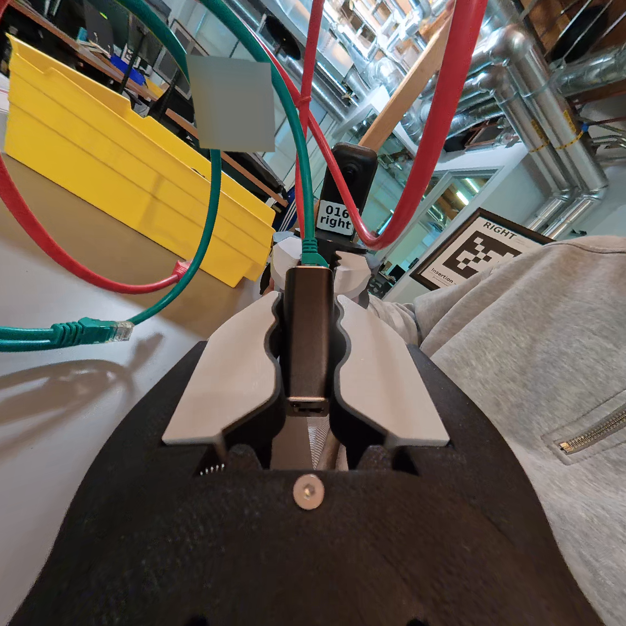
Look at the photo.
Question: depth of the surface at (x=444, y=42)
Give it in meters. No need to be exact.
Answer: Approx. 2.28 meters.

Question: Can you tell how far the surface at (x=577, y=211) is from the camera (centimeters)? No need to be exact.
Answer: Approx. 236 centimeters.

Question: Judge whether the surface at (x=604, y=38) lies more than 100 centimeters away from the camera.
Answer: Yes.

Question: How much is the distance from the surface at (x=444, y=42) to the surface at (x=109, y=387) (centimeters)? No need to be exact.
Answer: Approx. 344 centimeters.

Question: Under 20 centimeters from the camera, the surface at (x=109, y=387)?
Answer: Yes.

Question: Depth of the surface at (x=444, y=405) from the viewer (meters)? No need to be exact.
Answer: Approx. 0.07 meters.

